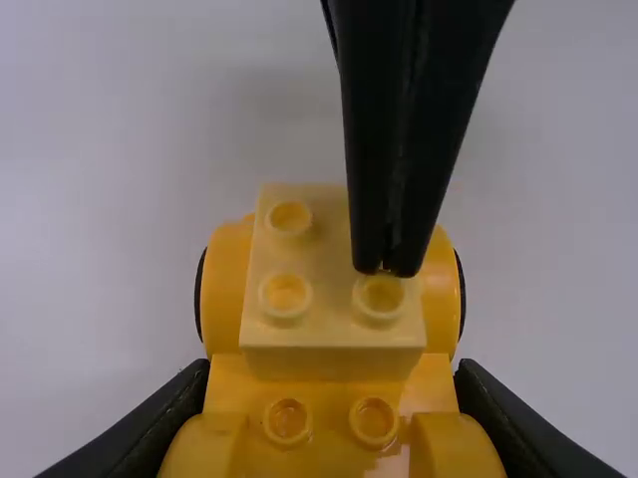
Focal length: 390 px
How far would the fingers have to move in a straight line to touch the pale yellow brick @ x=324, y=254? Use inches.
1.6 inches
